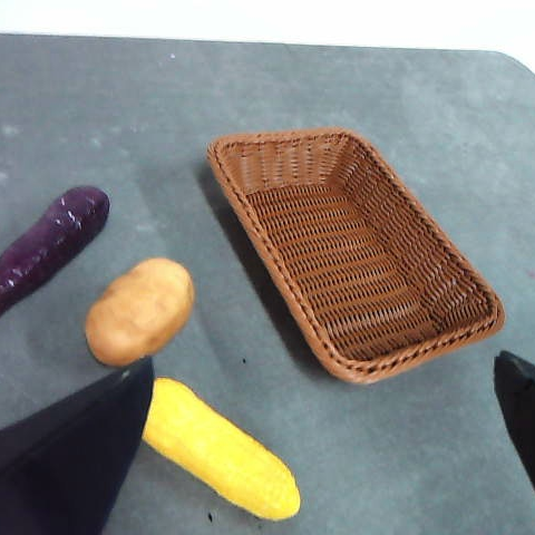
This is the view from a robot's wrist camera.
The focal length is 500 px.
- How much lateral travel brings the tool tip in line with the yellow corn?
- left: 6.9 centimeters
- The purple eggplant: left or right of the hand?
- left
- Is the fingertip distance to the tan potato shorter than 60 centimeters?
- yes
- Depth to the yellow corn, please.
- 33.1 centimeters
- Is the purple eggplant beyond where the jaws end up after a 17 centimeters advance along their pointing direction?
- yes
